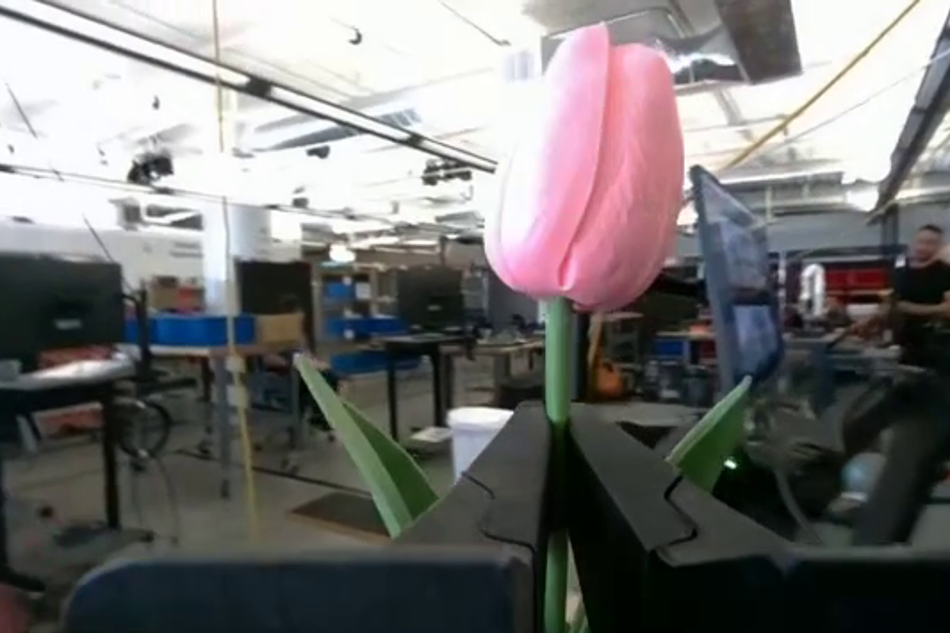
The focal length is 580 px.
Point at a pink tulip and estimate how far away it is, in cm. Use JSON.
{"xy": [587, 170], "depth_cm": 8.7}
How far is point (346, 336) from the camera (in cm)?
524.9
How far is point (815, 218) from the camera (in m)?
5.141
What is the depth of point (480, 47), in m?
3.951
